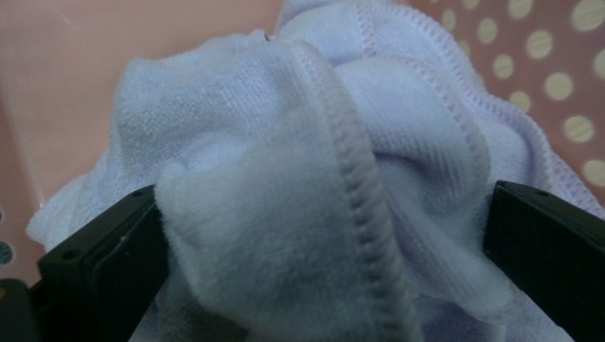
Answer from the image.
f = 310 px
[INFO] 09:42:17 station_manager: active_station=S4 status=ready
Question: Estimate the distance between the camera and the thick stitched hem at pixel (357,193). In inches, please.
Answer: Roughly 2.6 inches from the viewpoint.

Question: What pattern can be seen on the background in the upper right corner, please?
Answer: Light round dots

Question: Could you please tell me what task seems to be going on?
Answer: Grasping or handling a cloth

Question: What is the Euclidean distance between the thick stitched hem at pixel (357,193) and the surface at (465,126)? In inches, please.
Answer: Approximately 1.5 inches.

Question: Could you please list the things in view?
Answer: A pale bluish-lilac cloth, dark gripper fingers on either side, and a pinkish surface with light dots are in view.

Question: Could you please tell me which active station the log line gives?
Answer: S4

